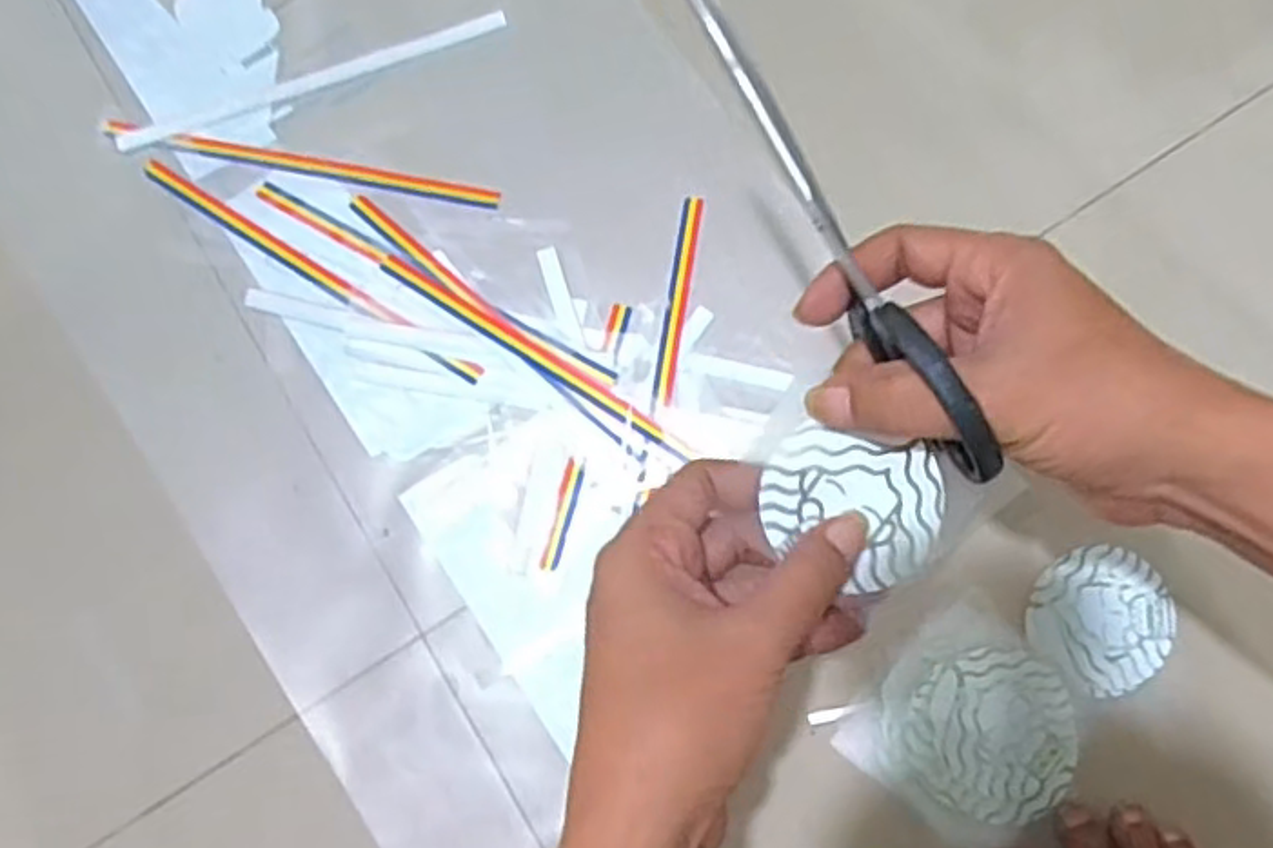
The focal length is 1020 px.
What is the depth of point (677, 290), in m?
0.54
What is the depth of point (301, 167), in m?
0.56
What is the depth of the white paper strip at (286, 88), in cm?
57.3
